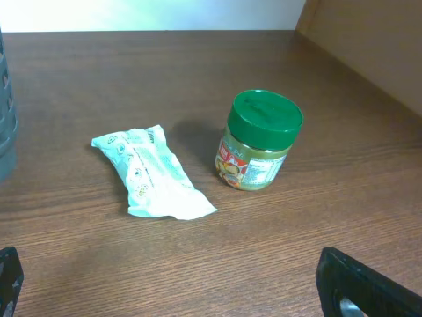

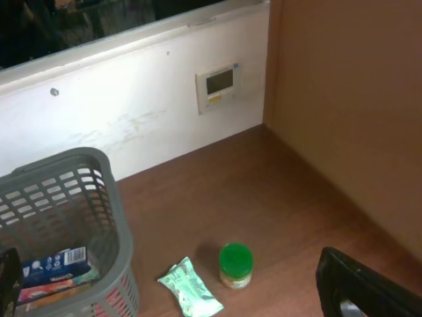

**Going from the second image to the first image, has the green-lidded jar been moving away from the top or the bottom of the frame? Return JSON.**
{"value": "the bottom"}

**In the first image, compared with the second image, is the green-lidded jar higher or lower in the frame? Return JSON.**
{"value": "higher"}

